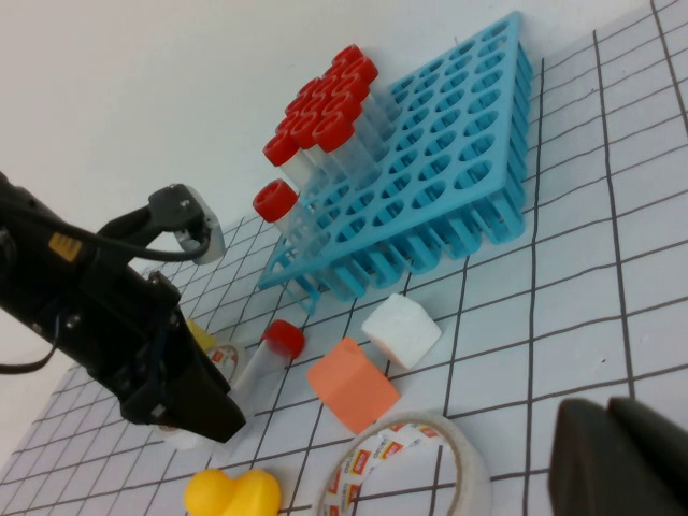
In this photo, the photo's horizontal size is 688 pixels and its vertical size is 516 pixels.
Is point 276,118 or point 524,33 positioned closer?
point 524,33

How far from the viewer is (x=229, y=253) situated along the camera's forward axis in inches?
30.10

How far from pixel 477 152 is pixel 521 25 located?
0.209 metres

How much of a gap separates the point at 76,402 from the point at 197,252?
421 mm

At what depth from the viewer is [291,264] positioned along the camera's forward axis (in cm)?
49.3

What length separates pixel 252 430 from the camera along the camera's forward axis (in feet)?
1.516

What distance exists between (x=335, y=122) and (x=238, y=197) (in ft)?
1.184

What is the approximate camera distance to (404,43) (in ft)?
2.099

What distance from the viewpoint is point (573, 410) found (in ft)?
0.350

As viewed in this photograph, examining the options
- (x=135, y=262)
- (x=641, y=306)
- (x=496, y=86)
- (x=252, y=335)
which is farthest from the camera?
(x=135, y=262)

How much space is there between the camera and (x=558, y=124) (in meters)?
0.504

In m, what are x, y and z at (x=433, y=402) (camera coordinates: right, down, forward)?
(0.056, 0.077, 0.371)

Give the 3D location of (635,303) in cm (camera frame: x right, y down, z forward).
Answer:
(15.3, 1.9, 33.4)

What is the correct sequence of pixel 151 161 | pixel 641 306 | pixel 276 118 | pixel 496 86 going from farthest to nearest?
pixel 151 161
pixel 276 118
pixel 496 86
pixel 641 306

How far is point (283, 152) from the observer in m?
0.543

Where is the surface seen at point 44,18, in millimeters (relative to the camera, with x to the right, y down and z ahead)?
(-318, -272, 717)

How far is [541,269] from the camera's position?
0.396m

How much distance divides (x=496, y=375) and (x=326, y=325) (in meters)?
0.176

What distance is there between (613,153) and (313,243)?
8.39 inches

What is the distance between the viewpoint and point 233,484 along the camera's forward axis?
402 millimetres

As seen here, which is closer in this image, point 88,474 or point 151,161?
point 88,474

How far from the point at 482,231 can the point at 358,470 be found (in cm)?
19.3

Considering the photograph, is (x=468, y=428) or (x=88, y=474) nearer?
(x=468, y=428)
